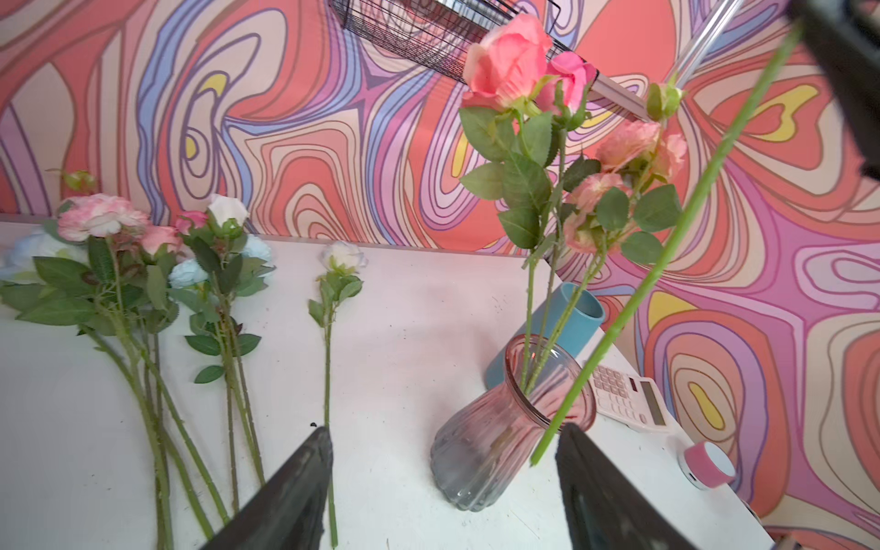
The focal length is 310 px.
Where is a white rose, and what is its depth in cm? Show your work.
Pixel: (343, 256)
Opposite edges: (322, 254), (365, 259)
Size in the image = √((365 − 322)² + (259 − 254)²) = 43 px
Actual size ≈ 7.8 cm
Distance = focal length × actual size ÷ size in the image = 310 × 7.8 ÷ 43 = 56.2 cm
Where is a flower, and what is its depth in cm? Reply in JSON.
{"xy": [505, 65], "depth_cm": 24.4}
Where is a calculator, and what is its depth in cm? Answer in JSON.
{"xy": [628, 396], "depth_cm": 62.5}
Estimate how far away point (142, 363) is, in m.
0.364
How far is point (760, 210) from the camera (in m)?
0.608
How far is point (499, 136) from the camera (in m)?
0.285
